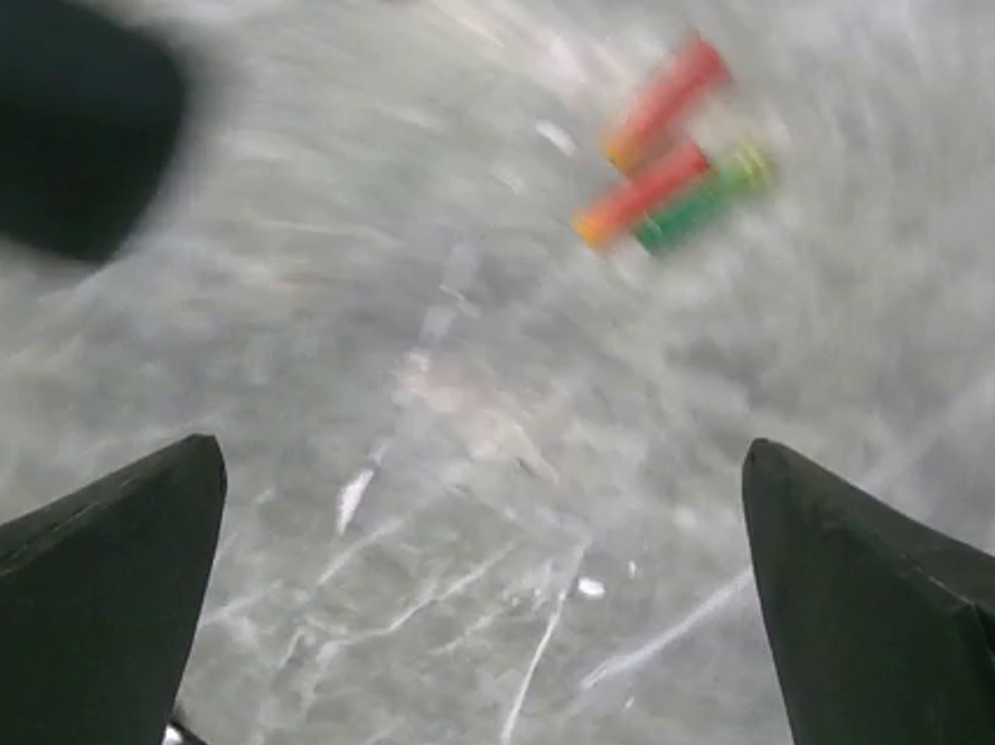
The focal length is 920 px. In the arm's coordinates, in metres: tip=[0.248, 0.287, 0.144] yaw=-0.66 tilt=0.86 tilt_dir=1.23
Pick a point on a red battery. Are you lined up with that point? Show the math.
Red battery: at (677, 167)
Going straight down, the gripper lands at: (661, 376)
Error right in the image: about 0.006 m
Error up in the image: about 0.063 m
Image right, in the arm's axes = (cos(yaw), sin(yaw)) = (cos(-0.66), sin(-0.66)) = (0.790, -0.613)
Image up, in the arm's axes = (-sin(yaw), cos(yaw)) = (0.613, 0.790)
Move = error right * image right + error up * image up = 0.006 * (0.790, -0.613) + 0.063 * (0.613, 0.790) = (0.043, 0.046) m
Goal = tip + move = (0.248, 0.287) + (0.043, 0.046) = (0.291, 0.333) m
Length of the move = sqrt(0.043^2 + 0.046^2) = 0.063 m
Lined up (within 0.02 m)? 0.063 >= 0.02, so no
